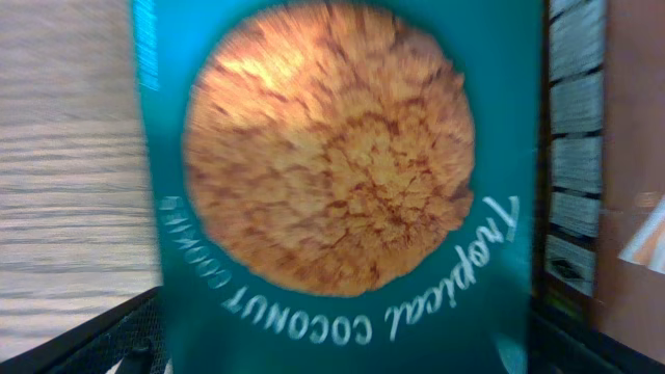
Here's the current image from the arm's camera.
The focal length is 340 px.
<question>Along the viewing direction, how far away is the surface at <630, 261>?</question>
<answer>Estimated at 3.1 inches.</answer>
<question>Along the viewing direction, how far away is the surface at <138, 132>?</question>
<answer>Estimated at 4.5 inches.</answer>
<question>Along the viewing direction, how far away is the surface at <123, 124>?</question>
<answer>Estimated at 4.5 inches.</answer>
<question>Along the viewing direction, how far away is the surface at <614, 185>?</question>
<answer>Estimated at 3.0 inches.</answer>
<question>Along the viewing direction, how far away is the surface at <617, 344>?</question>
<answer>Estimated at 2.5 inches.</answer>
<question>Along the viewing direction, how far away is the surface at <578, 286>?</question>
<answer>Estimated at 3.4 inches.</answer>
